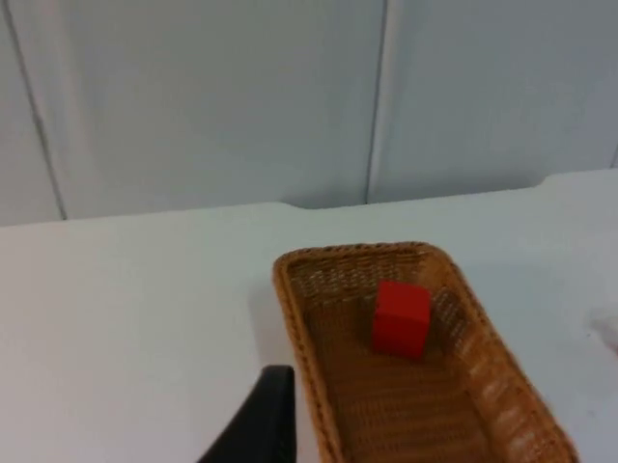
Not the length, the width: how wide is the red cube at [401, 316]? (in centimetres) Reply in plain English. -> The estimated width of the red cube at [401, 316] is 5.0 centimetres.
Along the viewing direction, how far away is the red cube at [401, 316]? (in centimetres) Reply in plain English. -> From where the picture was taken, the red cube at [401, 316] is about 54.0 centimetres away.
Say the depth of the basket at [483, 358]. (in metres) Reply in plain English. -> The camera sees the basket at [483, 358] at a depth of 0.537 metres.
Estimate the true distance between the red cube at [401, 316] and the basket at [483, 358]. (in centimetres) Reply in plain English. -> The segment joining the red cube at [401, 316] and the basket at [483, 358] has a length of 8.2 centimetres.
